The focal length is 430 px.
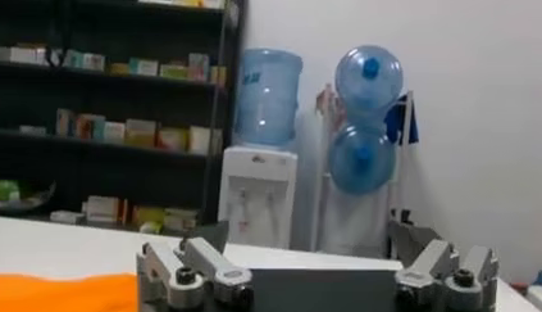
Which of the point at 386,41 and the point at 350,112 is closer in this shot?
the point at 350,112

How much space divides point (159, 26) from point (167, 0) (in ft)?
0.416

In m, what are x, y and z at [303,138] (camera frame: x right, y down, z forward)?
(0.155, -0.087, 2.013)

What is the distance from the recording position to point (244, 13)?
2.012 m

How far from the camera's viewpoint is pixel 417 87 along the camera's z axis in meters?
1.956

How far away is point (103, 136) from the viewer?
2025 millimetres

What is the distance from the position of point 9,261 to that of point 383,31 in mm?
1787

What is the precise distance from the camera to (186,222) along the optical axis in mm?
1962

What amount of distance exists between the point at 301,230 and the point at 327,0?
1095 mm

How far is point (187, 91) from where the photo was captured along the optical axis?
207.7 centimetres

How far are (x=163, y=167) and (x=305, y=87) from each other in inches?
30.98

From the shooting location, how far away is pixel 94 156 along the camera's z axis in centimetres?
211.5

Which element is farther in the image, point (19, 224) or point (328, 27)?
point (328, 27)

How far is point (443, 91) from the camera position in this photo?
1946 mm

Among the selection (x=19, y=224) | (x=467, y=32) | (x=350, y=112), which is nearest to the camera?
(x=19, y=224)

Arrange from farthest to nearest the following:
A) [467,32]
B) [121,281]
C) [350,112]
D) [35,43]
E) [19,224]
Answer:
1. [35,43]
2. [467,32]
3. [350,112]
4. [19,224]
5. [121,281]

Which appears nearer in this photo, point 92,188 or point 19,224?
point 19,224

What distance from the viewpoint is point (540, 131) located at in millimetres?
1916

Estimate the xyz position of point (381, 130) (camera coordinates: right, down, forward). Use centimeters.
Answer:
(45.9, -10.7, 174.0)

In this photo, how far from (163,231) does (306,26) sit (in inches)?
44.97

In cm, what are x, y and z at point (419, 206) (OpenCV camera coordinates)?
(70.4, 23.5, 198.5)

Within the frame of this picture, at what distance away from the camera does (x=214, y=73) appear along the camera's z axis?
78.02 inches

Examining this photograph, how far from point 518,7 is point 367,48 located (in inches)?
35.38
